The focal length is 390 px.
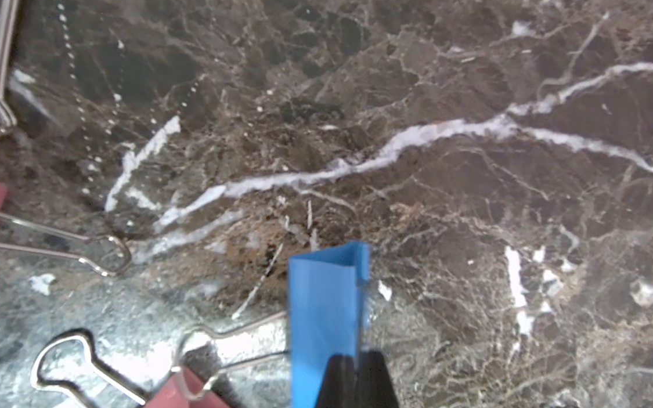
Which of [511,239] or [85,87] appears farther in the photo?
[511,239]

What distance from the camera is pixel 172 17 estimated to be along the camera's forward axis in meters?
0.13

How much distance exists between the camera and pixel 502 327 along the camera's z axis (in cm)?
17.7

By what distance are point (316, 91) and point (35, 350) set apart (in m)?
0.13

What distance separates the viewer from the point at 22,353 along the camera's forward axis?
143 millimetres

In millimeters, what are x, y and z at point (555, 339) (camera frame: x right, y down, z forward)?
(107, 58, 183)

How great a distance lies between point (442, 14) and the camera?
0.496 feet

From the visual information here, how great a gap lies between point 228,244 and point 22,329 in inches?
2.77

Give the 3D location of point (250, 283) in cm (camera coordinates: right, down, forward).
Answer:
(-2.8, 2.7, 15.3)

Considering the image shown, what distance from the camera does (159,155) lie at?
14.1 centimetres

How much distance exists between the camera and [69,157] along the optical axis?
5.35 inches

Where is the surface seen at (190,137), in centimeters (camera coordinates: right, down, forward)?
(-4.9, -2.3, 14.2)

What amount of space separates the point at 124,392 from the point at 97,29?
118 millimetres

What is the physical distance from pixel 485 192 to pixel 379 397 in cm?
11.1

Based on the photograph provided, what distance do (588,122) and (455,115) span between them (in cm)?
6.8

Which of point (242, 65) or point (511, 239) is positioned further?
point (511, 239)

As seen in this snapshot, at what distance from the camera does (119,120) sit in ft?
0.45

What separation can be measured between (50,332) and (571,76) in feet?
0.74

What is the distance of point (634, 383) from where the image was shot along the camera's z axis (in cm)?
19.5

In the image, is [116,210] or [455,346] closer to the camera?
[116,210]

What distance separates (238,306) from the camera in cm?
15.4
